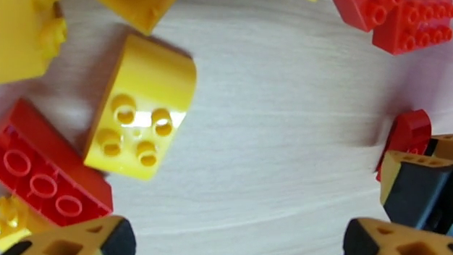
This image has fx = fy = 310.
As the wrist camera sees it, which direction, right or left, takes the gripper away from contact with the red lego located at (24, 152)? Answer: right
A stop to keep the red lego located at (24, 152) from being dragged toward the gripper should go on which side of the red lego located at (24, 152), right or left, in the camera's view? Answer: right
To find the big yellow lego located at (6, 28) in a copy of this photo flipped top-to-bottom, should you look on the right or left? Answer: left
